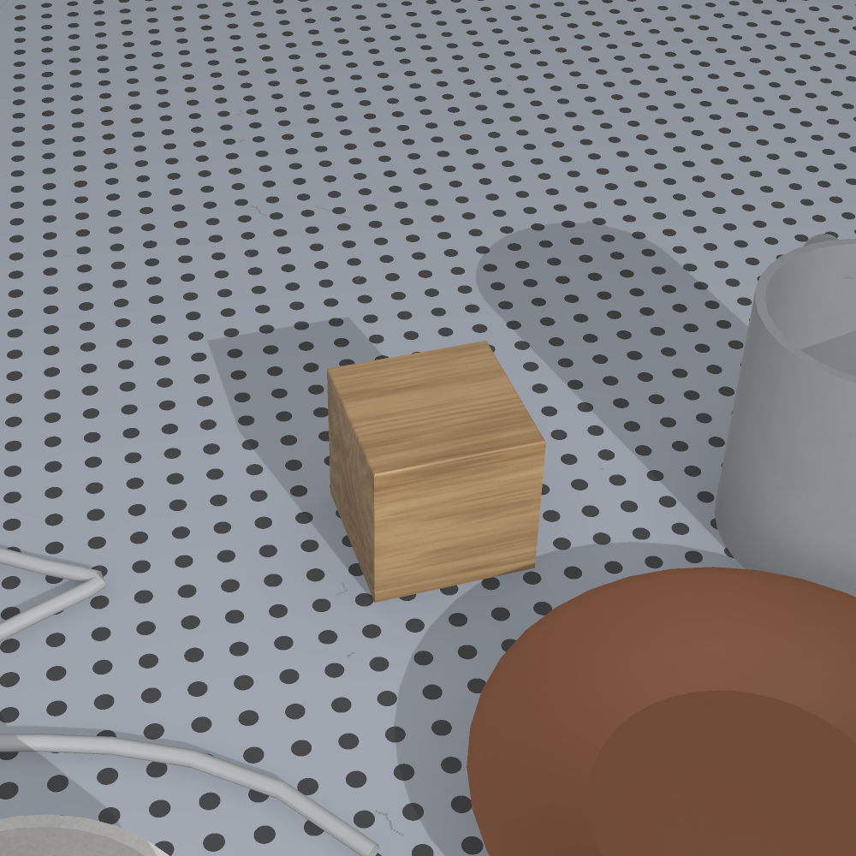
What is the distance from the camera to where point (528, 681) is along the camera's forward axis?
1.385 ft

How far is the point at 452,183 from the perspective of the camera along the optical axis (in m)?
0.663

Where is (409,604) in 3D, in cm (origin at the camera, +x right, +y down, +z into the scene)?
(-0.6, 5.4, 46.8)

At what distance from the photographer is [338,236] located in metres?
0.629

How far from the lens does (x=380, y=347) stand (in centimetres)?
57.0

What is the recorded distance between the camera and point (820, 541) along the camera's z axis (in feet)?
1.494

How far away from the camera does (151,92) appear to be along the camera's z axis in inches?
28.49

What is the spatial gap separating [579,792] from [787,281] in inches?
6.74

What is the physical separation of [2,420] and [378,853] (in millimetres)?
222

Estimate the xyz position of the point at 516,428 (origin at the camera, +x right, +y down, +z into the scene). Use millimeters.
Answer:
(26, 0, 452)

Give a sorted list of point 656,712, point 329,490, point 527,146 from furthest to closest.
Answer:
1. point 527,146
2. point 329,490
3. point 656,712

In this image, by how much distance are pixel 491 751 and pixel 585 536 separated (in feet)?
0.362

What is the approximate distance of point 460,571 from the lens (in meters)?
0.471

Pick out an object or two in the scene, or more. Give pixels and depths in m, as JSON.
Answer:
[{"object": "cube", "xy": [434, 469], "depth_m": 0.440}]

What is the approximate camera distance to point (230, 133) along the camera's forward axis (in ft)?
2.276

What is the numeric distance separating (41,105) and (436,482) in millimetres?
364

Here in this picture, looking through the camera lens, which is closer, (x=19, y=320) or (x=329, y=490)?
(x=329, y=490)
